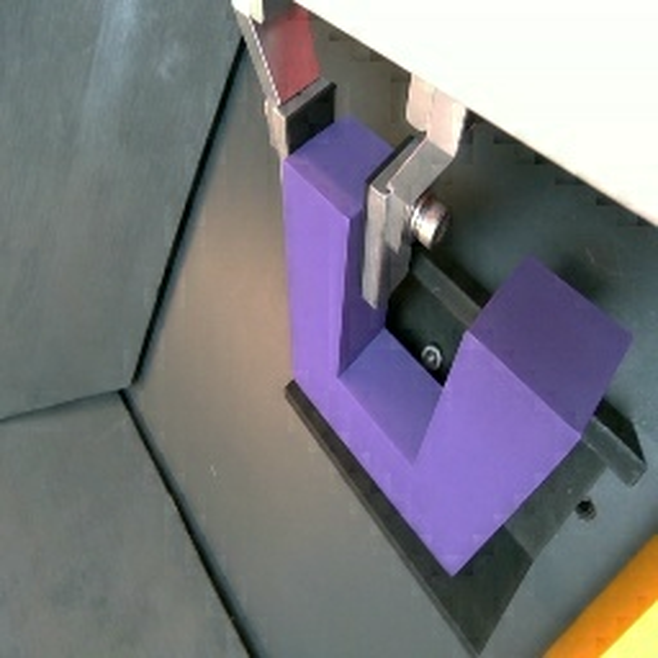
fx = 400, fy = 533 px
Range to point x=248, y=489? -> About 27.6 centimetres
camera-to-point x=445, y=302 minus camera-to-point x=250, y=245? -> About -12.1 centimetres
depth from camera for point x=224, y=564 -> About 29.1 centimetres
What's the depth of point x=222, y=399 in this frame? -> About 28.8 centimetres
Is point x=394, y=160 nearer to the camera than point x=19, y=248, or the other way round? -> Point x=394, y=160
